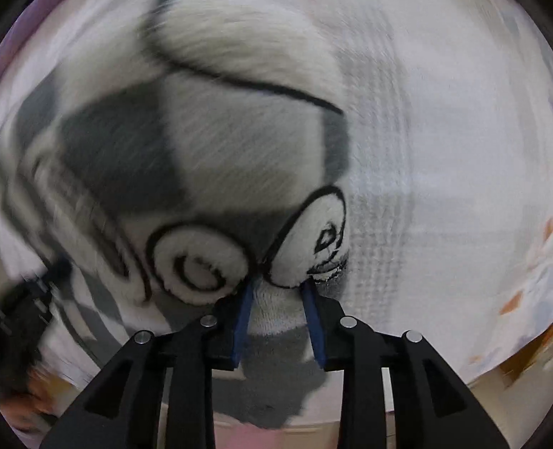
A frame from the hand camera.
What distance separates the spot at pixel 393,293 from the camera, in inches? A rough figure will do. 6 inches
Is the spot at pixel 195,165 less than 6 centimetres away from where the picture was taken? no
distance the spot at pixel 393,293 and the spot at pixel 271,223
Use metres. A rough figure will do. 0.12 metres
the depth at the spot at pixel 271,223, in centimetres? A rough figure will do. 11 centimetres
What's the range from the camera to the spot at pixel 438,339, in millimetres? 174 millimetres
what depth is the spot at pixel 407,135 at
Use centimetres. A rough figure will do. 12 centimetres
